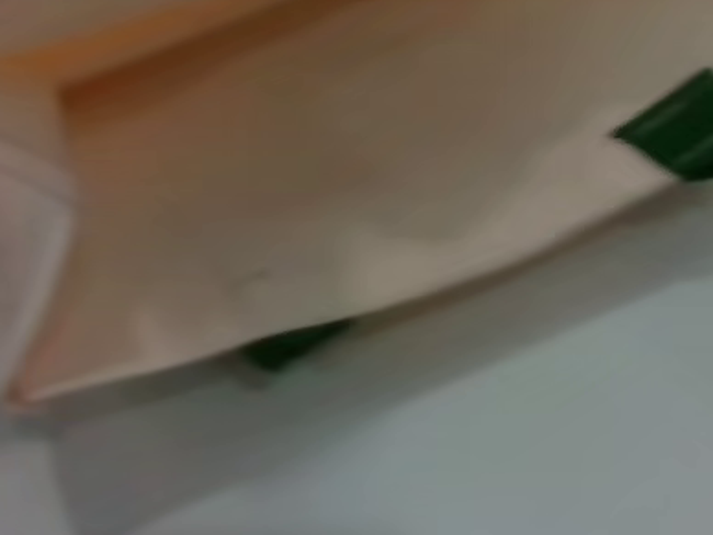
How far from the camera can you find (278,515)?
33.5 cm

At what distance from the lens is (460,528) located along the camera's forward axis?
1.066 ft

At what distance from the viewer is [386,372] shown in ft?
1.20

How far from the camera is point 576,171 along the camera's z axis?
1.208ft

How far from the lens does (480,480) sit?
1.097 ft

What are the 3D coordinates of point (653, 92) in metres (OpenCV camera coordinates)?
(0.100, -0.059, 0.383)

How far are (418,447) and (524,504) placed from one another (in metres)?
0.04

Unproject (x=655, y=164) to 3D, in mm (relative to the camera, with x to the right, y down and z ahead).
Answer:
(95, -33, 361)

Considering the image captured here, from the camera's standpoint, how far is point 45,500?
35.0 centimetres

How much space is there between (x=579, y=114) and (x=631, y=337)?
0.08 meters

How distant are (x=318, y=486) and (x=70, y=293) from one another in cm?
9.9

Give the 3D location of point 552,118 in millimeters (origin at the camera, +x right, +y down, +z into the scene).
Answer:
(67, -51, 388)

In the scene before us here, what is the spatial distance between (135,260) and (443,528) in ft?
0.43

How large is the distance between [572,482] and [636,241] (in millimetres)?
98

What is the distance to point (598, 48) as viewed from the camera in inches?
16.02

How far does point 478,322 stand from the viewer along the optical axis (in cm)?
37.3

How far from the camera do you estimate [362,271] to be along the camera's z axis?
13.84 inches

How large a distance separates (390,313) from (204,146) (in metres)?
0.09
